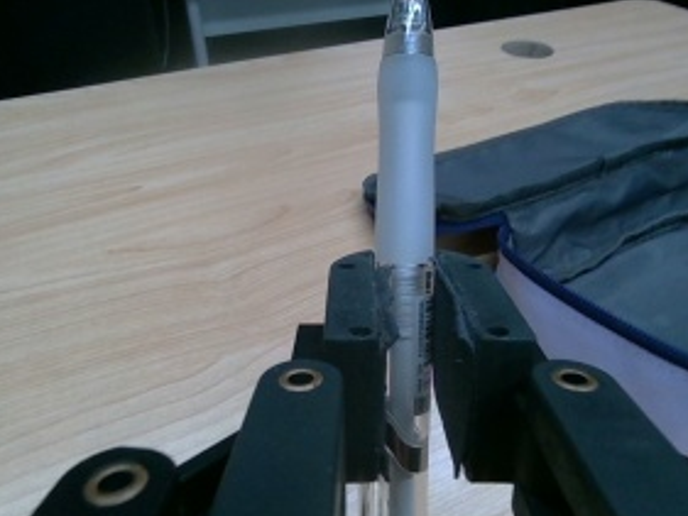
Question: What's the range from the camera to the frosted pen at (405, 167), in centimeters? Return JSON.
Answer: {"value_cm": 10.7}

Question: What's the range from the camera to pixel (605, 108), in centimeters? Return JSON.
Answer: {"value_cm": 35.4}

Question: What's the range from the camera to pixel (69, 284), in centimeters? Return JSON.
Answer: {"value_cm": 25.9}

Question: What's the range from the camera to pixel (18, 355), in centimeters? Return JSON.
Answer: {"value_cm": 22.5}

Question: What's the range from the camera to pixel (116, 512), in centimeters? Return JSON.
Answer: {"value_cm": 5.3}

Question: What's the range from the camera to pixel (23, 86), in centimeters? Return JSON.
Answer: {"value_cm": 147.1}

